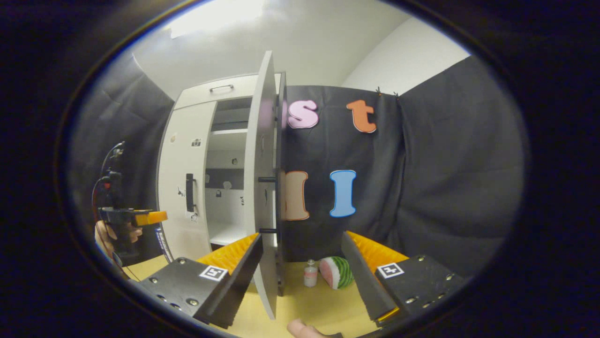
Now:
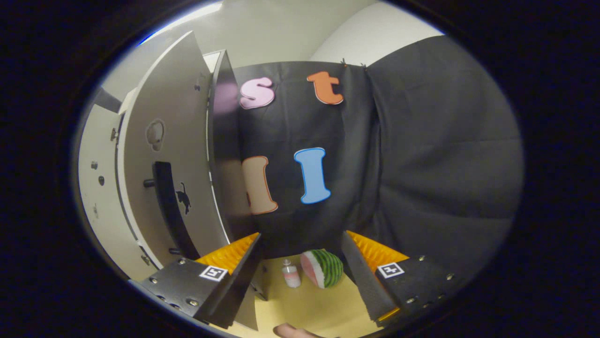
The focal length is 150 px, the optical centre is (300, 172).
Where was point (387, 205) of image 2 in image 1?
[402, 225]
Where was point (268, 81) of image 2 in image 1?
[313, 105]
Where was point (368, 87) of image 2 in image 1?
[398, 117]
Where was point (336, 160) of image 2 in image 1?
[364, 183]
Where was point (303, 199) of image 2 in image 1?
[332, 212]
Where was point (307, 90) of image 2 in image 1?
[345, 117]
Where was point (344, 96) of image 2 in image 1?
[377, 125]
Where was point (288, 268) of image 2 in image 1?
[309, 269]
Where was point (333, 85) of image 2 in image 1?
[368, 114]
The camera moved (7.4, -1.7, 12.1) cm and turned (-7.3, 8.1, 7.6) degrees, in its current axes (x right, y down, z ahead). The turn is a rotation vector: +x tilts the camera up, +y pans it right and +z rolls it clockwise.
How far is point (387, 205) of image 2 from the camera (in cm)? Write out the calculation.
In image 1: (402, 225)
Lens distortion: too large to triangulate
Depth by eye ≈ 74.6 cm
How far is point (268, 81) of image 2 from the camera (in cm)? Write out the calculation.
In image 1: (313, 105)
Lens distortion: too large to triangulate
Depth by eye ≈ 69.0 cm
